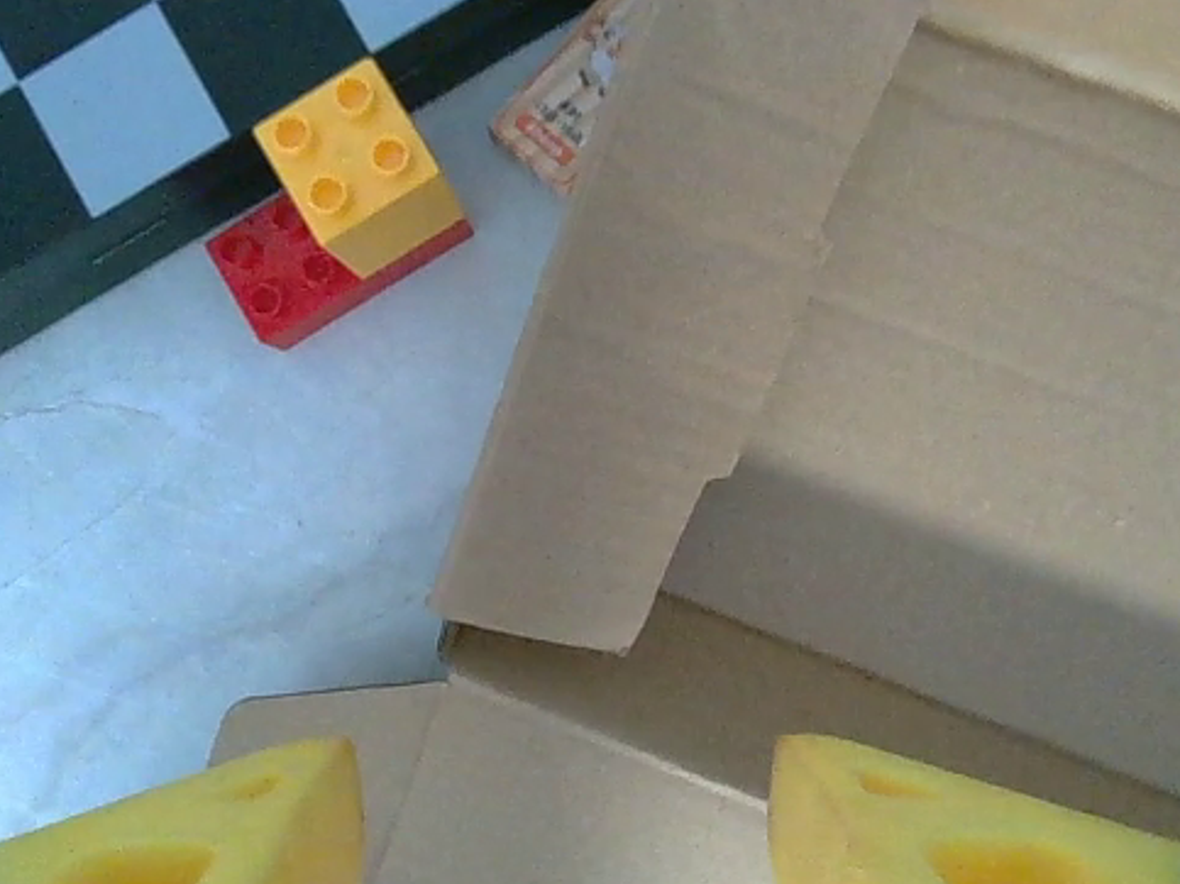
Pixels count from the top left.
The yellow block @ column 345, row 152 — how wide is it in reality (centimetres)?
3.1 centimetres
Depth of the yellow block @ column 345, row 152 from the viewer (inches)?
8.4 inches
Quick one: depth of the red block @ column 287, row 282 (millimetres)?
253 millimetres
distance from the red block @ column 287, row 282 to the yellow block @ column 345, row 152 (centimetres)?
5.2 centimetres
